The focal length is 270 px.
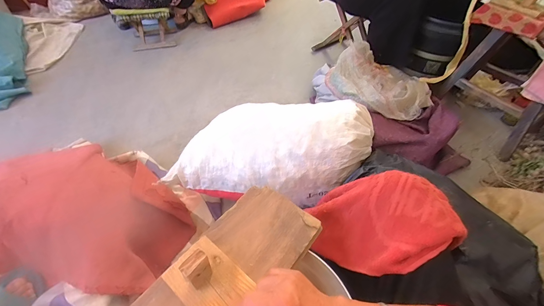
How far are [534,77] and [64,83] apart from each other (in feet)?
6.10

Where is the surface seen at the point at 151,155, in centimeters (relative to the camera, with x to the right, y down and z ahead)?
(-45.3, 0.8, 101.1)

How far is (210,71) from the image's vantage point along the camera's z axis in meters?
1.40

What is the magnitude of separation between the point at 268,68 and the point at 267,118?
2.404ft

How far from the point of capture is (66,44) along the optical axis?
5.064ft

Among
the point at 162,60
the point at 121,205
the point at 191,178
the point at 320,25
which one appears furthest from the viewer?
the point at 320,25

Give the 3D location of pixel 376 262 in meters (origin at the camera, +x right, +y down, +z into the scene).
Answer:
(0.169, 0.176, 0.432)

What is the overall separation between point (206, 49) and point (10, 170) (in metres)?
1.10

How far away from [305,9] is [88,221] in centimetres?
179.5

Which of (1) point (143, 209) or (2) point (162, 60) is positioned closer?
(1) point (143, 209)

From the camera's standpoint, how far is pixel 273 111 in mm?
799

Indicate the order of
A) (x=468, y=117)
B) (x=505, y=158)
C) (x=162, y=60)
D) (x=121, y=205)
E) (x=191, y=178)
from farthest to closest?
(x=162, y=60)
(x=468, y=117)
(x=505, y=158)
(x=191, y=178)
(x=121, y=205)

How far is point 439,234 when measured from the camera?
0.40 metres

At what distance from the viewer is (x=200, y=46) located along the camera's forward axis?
5.062 feet

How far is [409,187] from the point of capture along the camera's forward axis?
1.478 ft

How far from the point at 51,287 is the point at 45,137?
2.366 ft

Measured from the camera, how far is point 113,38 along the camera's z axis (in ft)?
5.15

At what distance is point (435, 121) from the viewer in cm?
93.1

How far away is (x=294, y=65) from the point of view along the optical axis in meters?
1.43

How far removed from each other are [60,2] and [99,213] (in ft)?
5.70

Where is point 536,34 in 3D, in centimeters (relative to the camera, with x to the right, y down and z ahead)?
(80.5, -36.0, 81.7)

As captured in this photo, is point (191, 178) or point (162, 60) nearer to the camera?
point (191, 178)

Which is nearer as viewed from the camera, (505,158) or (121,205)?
(121,205)
